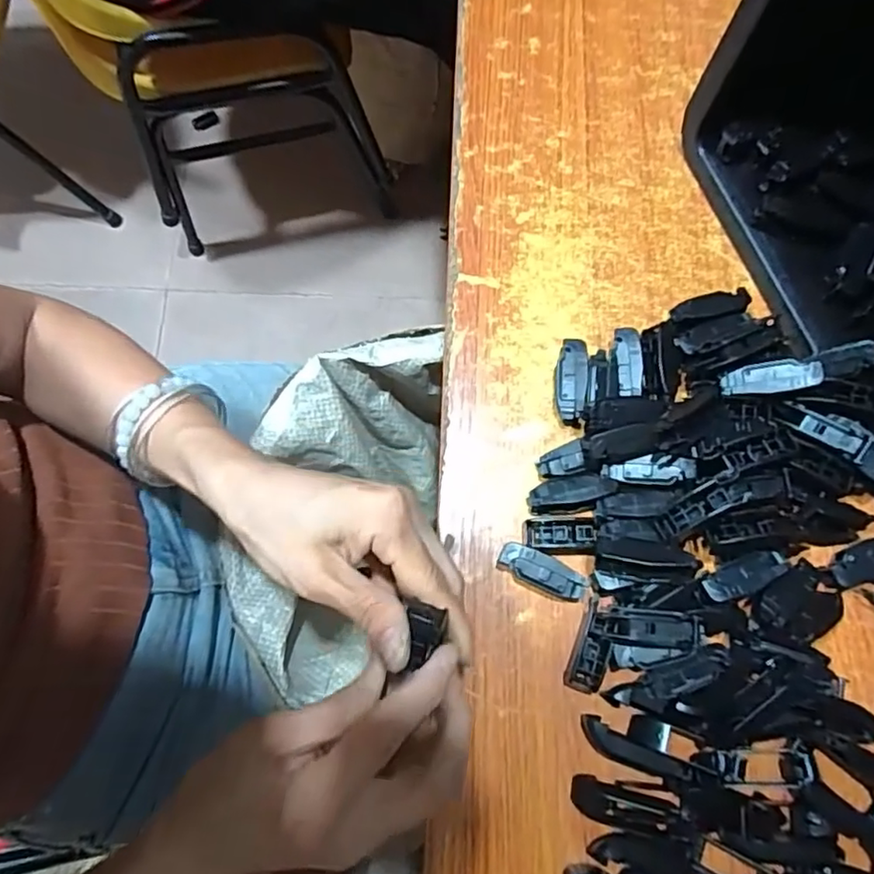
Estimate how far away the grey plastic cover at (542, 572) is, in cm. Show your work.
Edge pixels: (499, 552), (587, 593)
Real size ≈ 5.4 cm
Size in pixels = √((587 - 499)² + (593 - 552)²) = 97 px
Focal length ≈ 590 px
Distance from the camera = focal length × real size / size in pixels = 590 × 5.4 / 97 = 32.8 cm
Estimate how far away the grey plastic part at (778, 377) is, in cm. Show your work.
Edge pixels: (719, 384), (824, 371)
Real size ≈ 5.8 cm
Size in pixels = √((824 - 719)² + (384 - 371)²) = 106 px
Distance from the camera = focal length × real size / size in pixels = 590 × 5.8 / 106 = 32.3 cm
